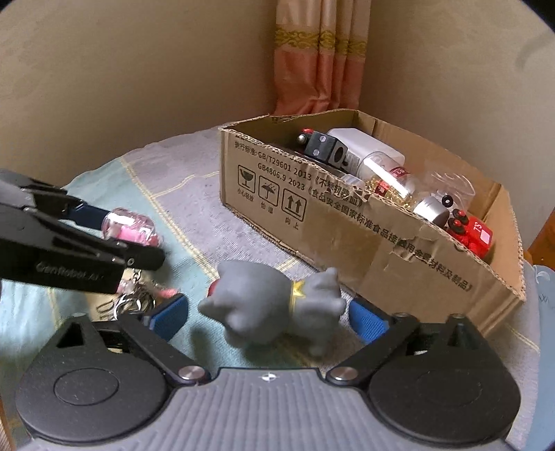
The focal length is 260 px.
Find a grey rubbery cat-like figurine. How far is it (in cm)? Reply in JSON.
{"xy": [257, 303], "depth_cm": 11.4}
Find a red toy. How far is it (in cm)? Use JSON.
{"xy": [471, 232], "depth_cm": 17.7}
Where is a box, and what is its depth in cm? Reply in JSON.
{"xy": [388, 254], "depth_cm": 14.3}
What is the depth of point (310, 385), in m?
0.054
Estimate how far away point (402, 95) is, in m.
0.681
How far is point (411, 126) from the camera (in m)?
0.716
